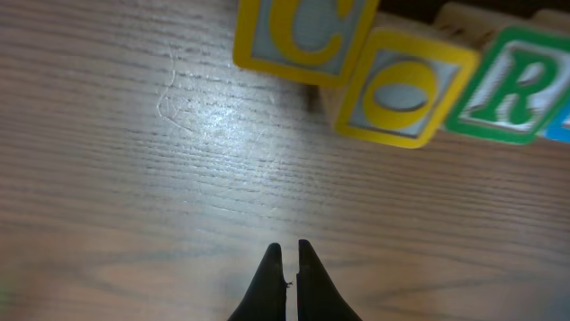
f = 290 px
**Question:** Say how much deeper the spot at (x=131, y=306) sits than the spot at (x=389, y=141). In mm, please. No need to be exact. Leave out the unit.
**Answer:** 113

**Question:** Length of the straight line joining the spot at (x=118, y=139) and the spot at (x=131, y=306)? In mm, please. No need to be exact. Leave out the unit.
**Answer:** 141

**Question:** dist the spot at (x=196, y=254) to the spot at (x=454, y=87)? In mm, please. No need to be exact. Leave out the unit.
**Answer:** 149

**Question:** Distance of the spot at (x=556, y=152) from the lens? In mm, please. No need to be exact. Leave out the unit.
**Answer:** 128

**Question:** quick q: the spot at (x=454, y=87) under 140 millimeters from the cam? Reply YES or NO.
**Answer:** YES

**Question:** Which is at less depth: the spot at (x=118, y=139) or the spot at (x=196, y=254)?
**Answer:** spot at (x=118, y=139)

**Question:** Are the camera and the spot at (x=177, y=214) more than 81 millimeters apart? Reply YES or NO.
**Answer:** YES

